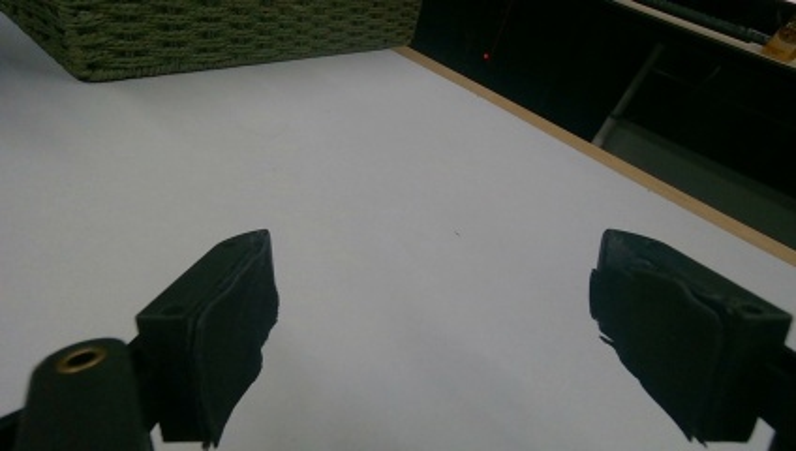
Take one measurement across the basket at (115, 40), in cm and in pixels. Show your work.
True size ≈ 37.2 cm
Edges: (34, 40), (410, 40)
Apparent size = 410 - 34 = 376 px
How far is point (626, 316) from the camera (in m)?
0.08
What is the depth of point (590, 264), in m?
0.27
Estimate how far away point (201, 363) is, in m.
0.06
